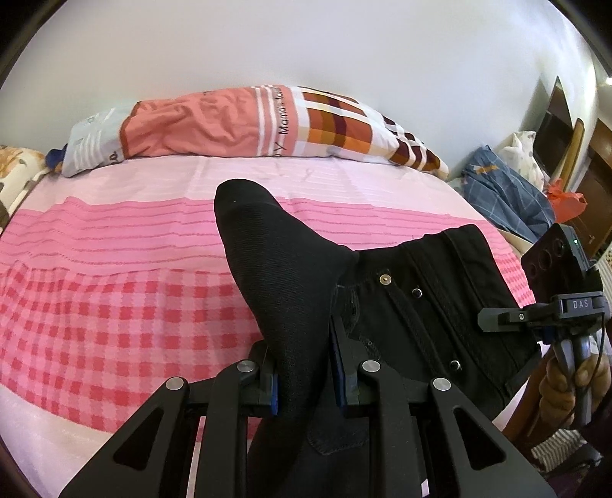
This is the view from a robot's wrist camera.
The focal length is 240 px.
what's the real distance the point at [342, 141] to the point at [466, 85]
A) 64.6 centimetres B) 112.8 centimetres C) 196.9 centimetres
A
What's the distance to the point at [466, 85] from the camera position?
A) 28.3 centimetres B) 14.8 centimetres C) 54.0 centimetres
C
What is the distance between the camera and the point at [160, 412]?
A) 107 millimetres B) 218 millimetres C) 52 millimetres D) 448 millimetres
C
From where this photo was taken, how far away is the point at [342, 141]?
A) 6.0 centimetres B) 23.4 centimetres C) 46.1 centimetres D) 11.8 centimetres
C
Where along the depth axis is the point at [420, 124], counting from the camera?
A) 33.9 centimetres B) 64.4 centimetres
B
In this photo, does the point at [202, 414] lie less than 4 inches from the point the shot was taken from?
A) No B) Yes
B
